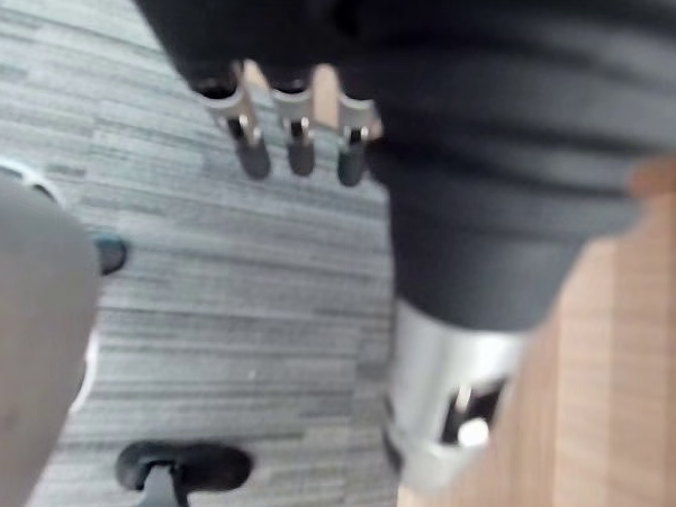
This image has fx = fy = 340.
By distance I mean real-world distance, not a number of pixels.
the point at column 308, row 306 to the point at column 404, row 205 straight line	56.5 centimeters
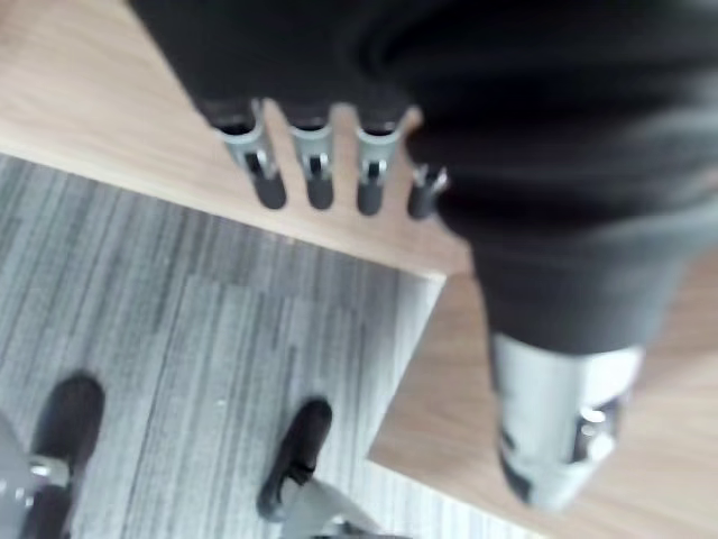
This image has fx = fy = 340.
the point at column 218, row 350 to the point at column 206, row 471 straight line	17.4 centimeters
